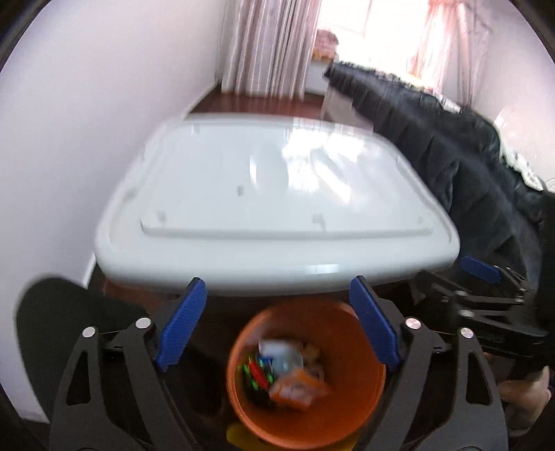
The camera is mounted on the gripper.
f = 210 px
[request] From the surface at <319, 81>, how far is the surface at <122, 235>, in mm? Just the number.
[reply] 2231
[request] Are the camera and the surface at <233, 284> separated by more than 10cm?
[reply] Yes
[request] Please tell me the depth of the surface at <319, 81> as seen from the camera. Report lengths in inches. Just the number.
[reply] 70.1
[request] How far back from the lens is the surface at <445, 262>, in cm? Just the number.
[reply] 29.9
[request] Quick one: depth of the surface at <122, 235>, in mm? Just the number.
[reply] 236
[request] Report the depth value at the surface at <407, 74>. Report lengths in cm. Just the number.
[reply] 197.9
